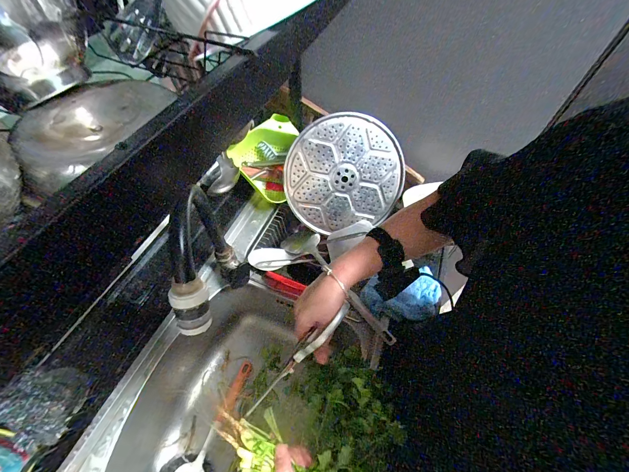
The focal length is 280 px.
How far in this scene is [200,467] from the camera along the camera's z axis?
57.8 centimetres

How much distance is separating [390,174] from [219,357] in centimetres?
63.5

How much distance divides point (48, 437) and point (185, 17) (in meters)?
0.471

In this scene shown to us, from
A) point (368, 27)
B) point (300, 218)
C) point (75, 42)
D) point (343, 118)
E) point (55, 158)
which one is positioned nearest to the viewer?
point (55, 158)

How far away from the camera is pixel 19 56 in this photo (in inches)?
8.55

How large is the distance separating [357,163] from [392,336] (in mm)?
403

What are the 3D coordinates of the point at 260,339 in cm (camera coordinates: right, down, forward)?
(-14.3, 27.3, 74.1)

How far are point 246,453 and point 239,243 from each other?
0.441 metres

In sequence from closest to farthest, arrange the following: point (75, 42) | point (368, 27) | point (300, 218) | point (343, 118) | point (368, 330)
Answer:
point (75, 42) < point (368, 27) < point (368, 330) < point (343, 118) < point (300, 218)

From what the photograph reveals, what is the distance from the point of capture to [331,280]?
411mm

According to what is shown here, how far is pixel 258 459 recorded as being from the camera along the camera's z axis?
0.345 m

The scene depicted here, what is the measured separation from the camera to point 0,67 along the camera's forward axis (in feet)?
0.706

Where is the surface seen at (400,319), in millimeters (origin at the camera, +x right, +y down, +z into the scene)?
(174, 169, 567)

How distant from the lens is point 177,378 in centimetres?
68.1

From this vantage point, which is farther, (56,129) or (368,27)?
(368,27)

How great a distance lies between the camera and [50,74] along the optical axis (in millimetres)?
236

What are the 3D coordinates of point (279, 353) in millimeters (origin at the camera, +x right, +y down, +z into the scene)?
(-92, 303, 726)

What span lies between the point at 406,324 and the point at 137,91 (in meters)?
0.553

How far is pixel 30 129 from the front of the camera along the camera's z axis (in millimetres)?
214

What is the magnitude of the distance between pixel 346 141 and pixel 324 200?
151 mm

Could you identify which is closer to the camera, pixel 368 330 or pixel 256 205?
pixel 368 330

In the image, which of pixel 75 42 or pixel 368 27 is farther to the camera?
pixel 368 27

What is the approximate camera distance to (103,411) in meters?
0.475
